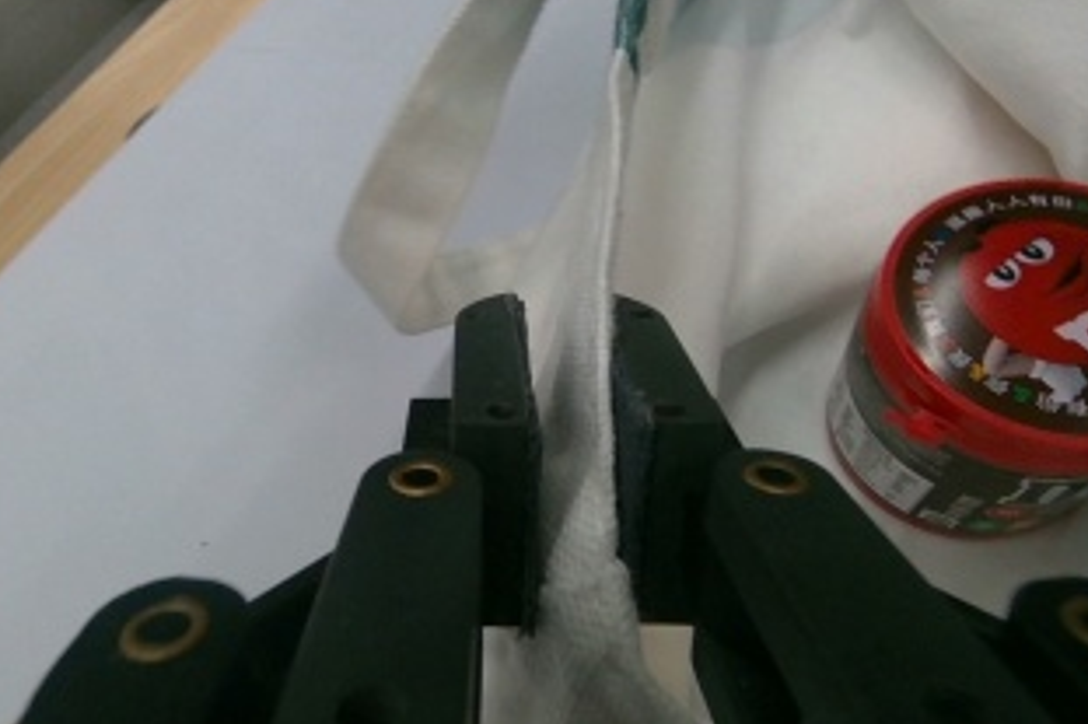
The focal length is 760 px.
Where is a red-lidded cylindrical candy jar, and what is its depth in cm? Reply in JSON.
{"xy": [1030, 375], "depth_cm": 14.7}
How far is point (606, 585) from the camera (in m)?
0.08
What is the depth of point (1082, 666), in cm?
5.3
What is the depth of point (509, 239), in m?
0.28
